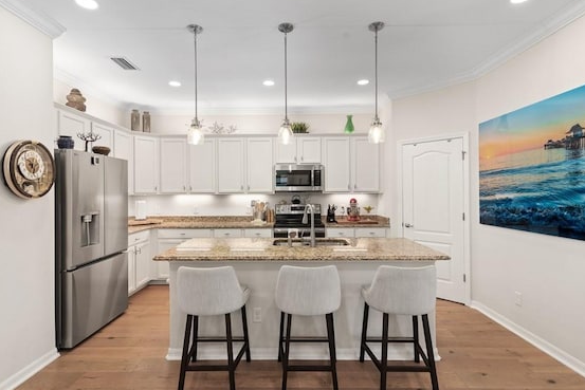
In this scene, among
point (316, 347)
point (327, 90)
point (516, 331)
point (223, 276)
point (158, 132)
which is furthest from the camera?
point (158, 132)

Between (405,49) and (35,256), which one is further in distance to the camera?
(405,49)

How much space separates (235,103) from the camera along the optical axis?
5179mm

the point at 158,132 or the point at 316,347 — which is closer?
the point at 316,347

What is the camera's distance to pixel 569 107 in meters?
2.59

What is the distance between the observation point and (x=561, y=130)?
2676 millimetres

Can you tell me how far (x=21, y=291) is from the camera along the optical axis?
2353mm

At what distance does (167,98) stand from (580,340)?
554cm

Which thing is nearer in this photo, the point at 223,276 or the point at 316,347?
the point at 223,276

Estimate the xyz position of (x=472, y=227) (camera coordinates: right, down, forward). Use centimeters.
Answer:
(218, 40, 389)

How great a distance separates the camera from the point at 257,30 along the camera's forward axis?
2.84 metres

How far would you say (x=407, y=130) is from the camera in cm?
453

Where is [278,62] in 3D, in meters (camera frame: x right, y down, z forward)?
(-0.16, -1.50, 3.56)

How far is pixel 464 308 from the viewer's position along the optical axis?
154 inches

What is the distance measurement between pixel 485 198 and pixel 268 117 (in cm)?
349

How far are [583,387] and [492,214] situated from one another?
1.69m

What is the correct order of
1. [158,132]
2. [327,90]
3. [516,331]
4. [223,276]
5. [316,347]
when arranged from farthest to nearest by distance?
[158,132] → [327,90] → [516,331] → [316,347] → [223,276]

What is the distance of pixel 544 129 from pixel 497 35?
99cm

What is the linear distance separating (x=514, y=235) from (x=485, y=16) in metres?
2.10

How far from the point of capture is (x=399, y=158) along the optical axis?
4.61 meters

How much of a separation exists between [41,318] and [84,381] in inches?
25.1

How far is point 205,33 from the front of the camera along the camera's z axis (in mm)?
2891

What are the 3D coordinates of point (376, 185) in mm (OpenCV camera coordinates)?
(1357, -157, 5166)
